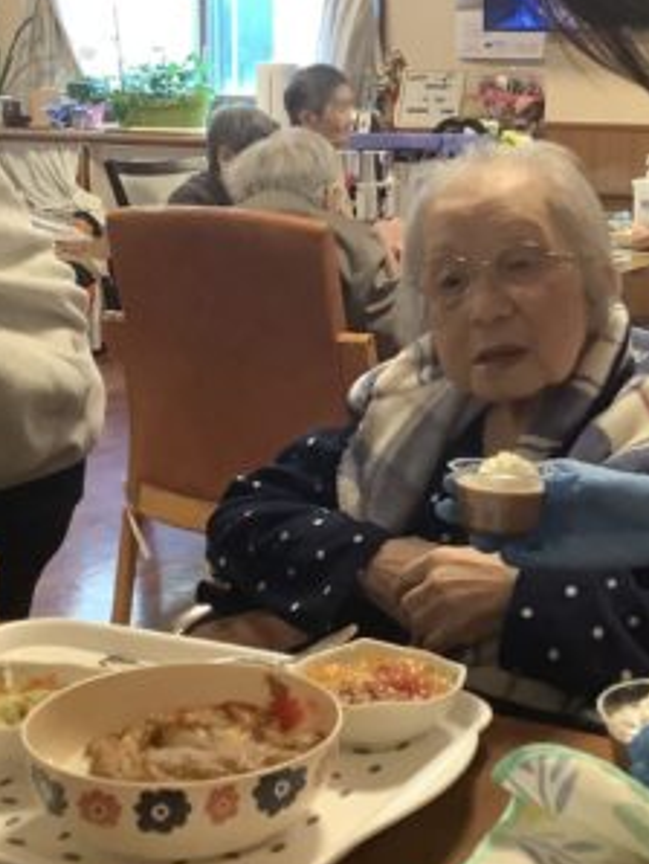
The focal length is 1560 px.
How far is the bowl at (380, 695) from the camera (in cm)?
85.7
